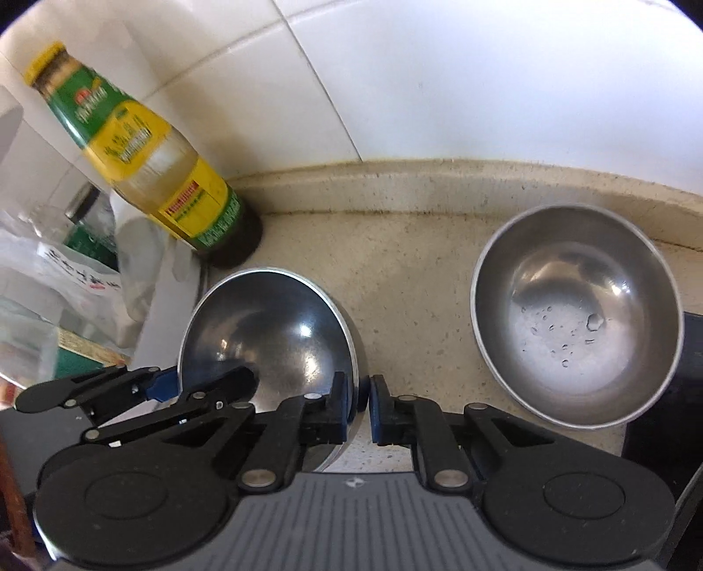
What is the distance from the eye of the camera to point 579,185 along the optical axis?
0.526ft

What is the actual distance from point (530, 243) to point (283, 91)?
0.181 meters

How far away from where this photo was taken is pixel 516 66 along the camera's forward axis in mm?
121

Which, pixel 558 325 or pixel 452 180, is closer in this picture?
pixel 558 325

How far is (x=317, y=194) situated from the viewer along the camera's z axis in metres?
0.261

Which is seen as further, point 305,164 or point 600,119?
point 305,164

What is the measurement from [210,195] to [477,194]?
0.201 metres

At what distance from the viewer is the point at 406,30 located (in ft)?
0.405

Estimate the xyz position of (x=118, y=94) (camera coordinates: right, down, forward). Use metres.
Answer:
(-0.162, -0.146, 0.148)

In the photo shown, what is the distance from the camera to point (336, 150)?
0.227 meters

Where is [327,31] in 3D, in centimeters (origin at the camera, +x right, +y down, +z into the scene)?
(-1.4, -15.1, 13.4)

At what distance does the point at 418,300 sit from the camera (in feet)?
0.706

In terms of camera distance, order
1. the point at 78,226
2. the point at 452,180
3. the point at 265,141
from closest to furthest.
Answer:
the point at 452,180 → the point at 265,141 → the point at 78,226

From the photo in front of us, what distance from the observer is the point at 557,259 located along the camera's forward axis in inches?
5.92

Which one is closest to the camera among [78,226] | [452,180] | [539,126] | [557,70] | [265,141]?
[557,70]

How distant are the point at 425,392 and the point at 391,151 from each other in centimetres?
16.3

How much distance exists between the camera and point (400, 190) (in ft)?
0.747

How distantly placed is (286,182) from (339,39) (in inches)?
5.41

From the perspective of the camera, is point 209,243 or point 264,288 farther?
point 209,243

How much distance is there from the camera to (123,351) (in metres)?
0.240

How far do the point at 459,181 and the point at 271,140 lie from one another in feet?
0.486

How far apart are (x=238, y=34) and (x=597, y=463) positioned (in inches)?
9.98

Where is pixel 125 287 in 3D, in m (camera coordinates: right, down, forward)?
(-0.210, -0.016, 0.251)
